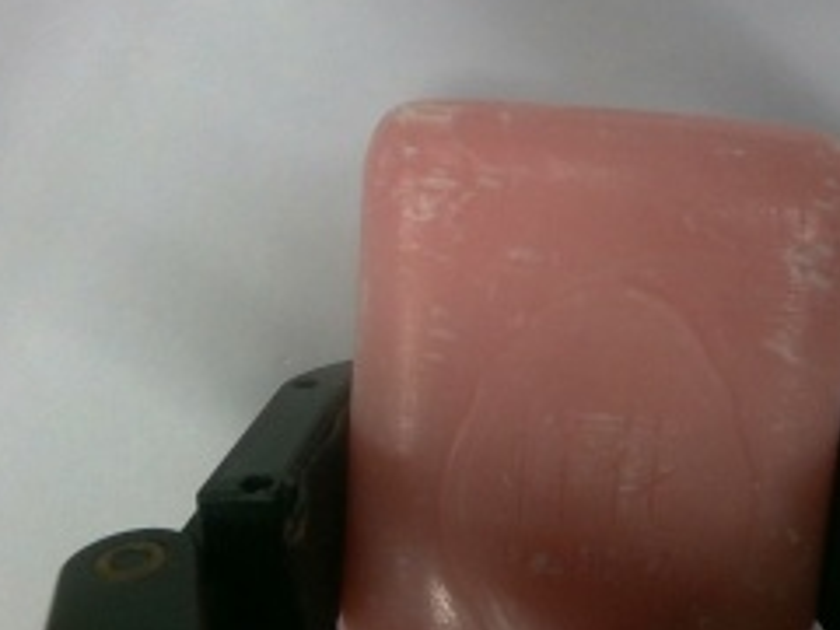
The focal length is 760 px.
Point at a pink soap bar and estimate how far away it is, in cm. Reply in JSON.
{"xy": [610, 271], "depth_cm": 6.6}
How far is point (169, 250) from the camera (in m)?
0.10
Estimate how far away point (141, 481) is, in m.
0.11
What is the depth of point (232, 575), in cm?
6.6
